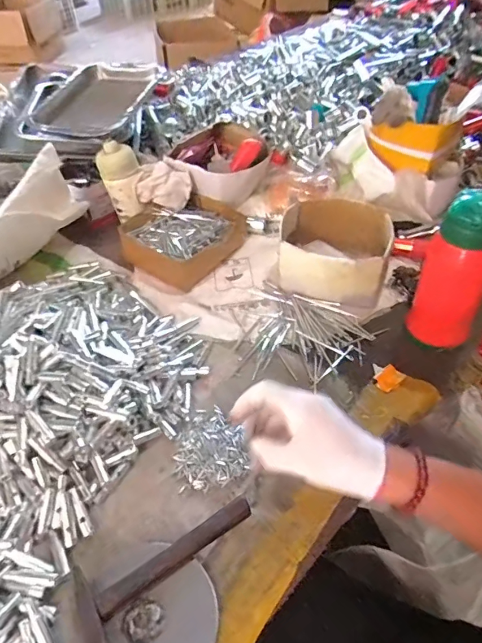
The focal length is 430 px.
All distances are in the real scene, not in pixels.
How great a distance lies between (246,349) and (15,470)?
1.026 feet

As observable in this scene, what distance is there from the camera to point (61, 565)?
415 millimetres

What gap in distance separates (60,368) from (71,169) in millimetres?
429

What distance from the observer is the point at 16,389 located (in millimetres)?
487

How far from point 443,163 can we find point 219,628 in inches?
32.07

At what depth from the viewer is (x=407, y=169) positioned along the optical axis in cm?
72.2

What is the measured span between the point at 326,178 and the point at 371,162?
0.267 feet

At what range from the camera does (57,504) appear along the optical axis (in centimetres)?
44.3

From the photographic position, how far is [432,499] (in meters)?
0.361

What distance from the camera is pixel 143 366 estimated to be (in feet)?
1.810

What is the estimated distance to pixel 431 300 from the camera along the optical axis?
55.2cm

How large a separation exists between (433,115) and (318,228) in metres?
0.264

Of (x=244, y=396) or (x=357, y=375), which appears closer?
(x=244, y=396)

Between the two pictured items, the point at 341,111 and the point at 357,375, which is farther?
the point at 341,111

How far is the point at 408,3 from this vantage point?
167.9 cm

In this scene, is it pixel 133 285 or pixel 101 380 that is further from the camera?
pixel 133 285

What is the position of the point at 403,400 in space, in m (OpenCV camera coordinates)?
(0.203, 0.098, 0.534)

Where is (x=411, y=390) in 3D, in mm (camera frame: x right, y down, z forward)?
(215, 87, 540)

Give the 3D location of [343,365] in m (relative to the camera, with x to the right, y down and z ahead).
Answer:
(0.137, 0.058, 0.573)

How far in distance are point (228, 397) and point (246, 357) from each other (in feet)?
0.230

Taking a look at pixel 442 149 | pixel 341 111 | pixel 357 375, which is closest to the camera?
pixel 357 375

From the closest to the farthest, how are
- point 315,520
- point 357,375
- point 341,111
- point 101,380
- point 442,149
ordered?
point 315,520 → point 101,380 → point 357,375 → point 442,149 → point 341,111

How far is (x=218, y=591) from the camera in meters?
0.394
